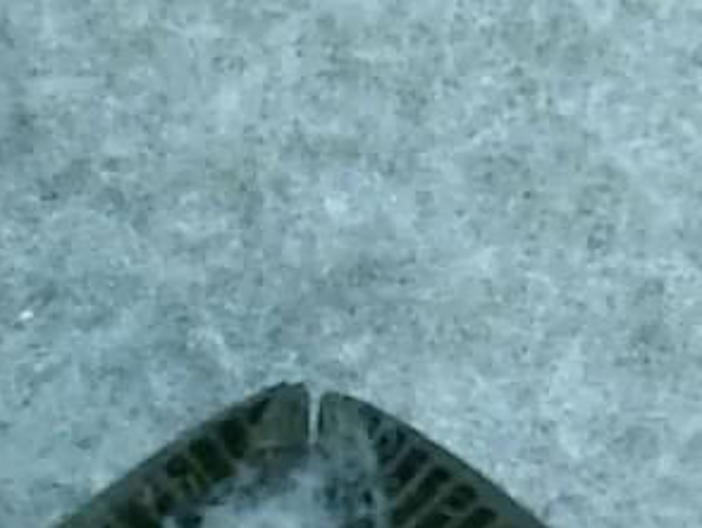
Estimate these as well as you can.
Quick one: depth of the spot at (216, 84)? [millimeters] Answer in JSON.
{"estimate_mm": 143}
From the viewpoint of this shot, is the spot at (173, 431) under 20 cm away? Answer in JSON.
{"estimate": true}
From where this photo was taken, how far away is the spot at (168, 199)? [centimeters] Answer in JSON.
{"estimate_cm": 14.2}
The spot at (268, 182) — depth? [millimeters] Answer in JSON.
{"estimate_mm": 142}
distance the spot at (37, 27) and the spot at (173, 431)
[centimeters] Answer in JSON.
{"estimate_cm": 5.7}
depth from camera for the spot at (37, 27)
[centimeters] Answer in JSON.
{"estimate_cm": 14.5}
